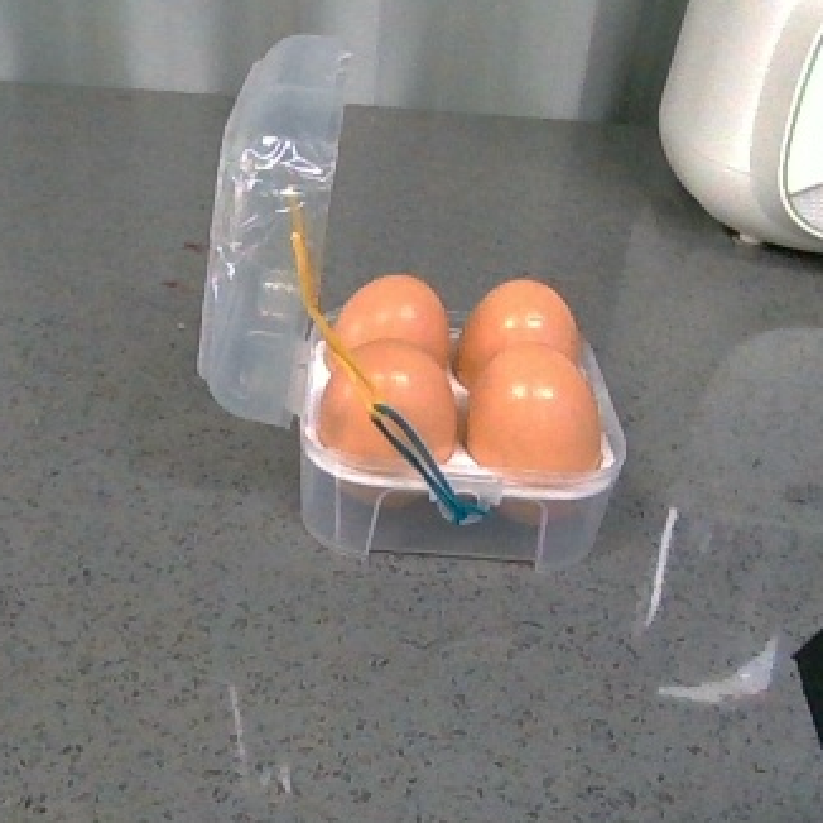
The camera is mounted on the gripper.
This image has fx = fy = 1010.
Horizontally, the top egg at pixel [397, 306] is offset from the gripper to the right.
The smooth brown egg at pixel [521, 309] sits 0.246 m from the gripper's fingertips.
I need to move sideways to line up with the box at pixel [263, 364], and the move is 0.020 m to the left.
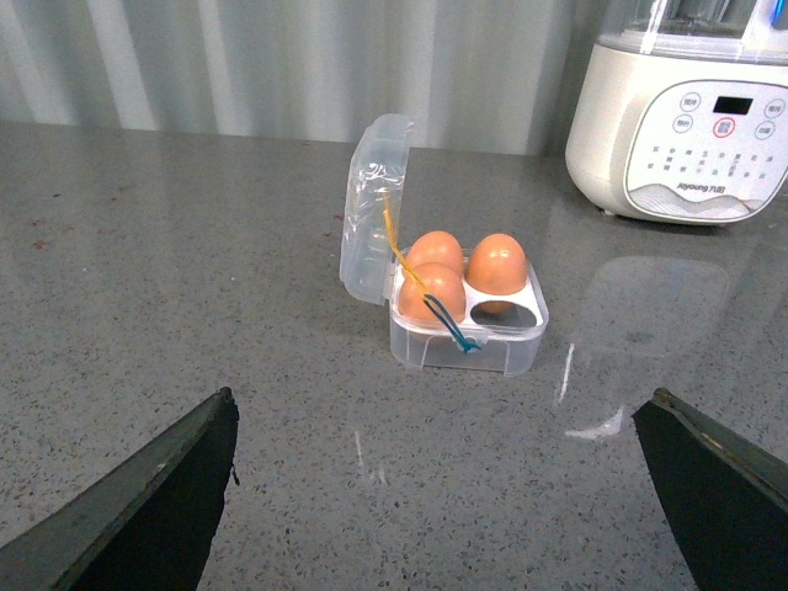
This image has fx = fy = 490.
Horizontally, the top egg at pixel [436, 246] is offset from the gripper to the right.
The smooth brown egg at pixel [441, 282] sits 0.197 m from the gripper's fingertips.
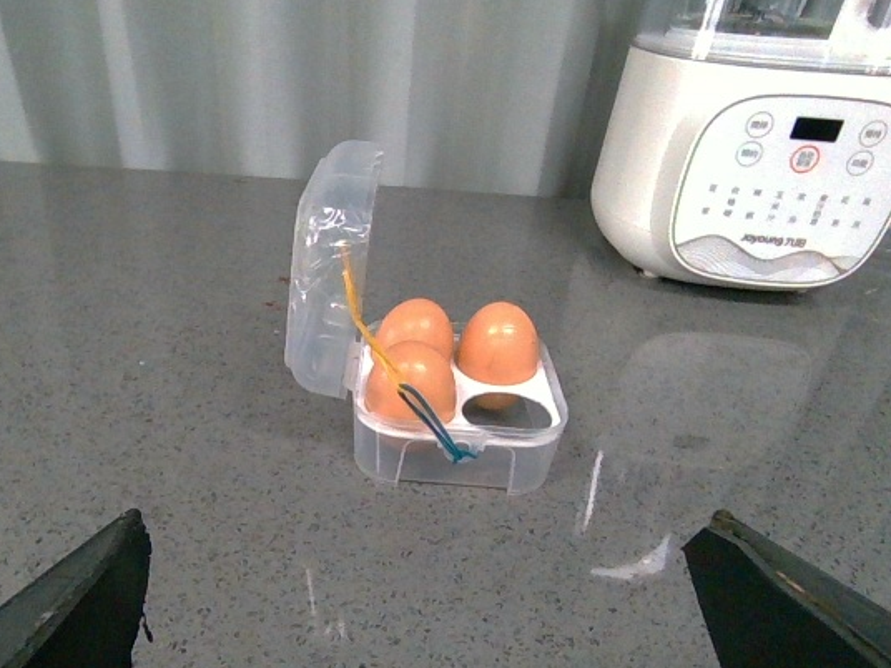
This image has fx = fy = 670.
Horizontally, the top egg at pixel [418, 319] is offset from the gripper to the right.
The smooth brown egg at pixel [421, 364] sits 0.199 m from the gripper's fingertips.
